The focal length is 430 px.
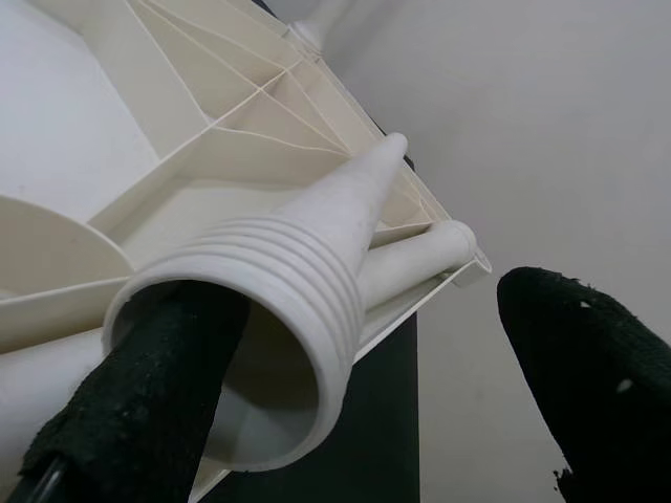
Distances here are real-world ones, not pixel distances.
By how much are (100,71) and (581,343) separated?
19.9cm

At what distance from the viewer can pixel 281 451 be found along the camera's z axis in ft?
0.27

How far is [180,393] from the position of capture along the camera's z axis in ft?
0.21

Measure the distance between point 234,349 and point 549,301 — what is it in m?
0.06

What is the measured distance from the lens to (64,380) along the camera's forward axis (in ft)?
0.27

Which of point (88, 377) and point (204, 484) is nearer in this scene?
point (88, 377)

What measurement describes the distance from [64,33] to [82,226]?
0.13 metres

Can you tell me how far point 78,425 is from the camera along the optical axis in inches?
2.08

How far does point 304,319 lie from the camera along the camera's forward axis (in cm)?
7.2

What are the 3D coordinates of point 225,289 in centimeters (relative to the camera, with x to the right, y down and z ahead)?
(-2.0, 0.7, 7.5)

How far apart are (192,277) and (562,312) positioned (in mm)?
66

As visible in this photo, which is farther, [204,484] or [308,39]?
[308,39]

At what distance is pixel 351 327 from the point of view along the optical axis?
0.289 ft

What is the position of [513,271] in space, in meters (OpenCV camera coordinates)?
(0.041, 0.005, 0.099)

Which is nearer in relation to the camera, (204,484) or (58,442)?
(58,442)

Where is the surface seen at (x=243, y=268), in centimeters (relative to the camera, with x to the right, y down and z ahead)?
(-1.7, 0.3, 7.5)

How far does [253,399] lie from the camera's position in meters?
0.10

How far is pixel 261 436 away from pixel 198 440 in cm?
2.0

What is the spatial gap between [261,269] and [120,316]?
2.6 cm

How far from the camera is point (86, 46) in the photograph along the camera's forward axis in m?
0.18

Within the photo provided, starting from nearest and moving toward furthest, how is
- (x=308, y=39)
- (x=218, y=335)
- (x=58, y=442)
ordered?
(x=58, y=442) < (x=218, y=335) < (x=308, y=39)

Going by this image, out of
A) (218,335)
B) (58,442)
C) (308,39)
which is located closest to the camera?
(58,442)

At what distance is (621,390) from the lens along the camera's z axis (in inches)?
2.43
